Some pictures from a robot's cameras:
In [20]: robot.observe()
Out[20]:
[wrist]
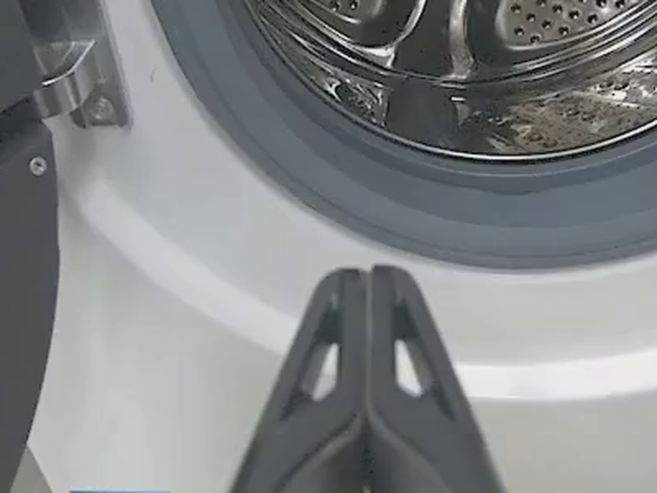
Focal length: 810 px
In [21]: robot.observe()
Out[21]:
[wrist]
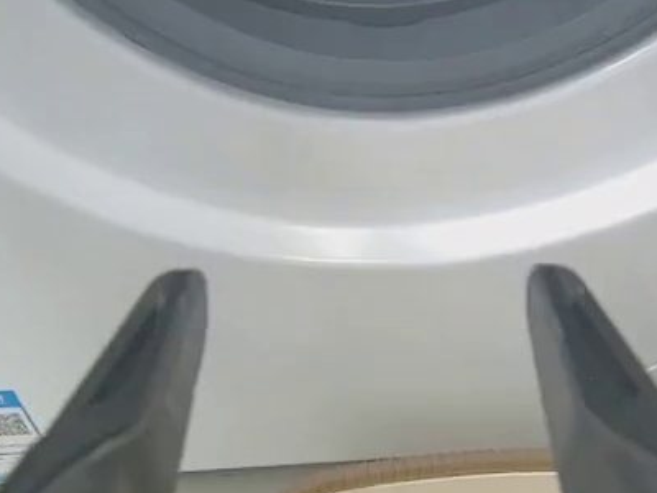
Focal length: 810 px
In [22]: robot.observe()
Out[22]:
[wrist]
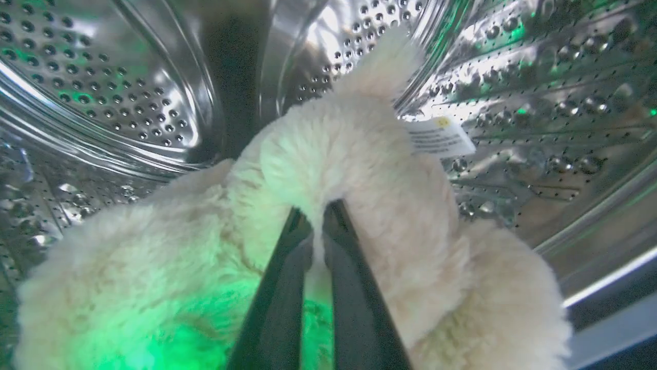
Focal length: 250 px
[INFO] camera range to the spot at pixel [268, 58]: 27.0 cm
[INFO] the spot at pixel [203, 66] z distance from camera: 26.0 cm
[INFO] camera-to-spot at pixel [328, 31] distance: 26.6 cm
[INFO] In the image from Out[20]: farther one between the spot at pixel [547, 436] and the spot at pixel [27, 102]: the spot at pixel [547, 436]
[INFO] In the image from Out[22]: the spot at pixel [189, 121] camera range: 28.9 cm
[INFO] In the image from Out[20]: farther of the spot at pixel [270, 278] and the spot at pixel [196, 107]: the spot at pixel [270, 278]
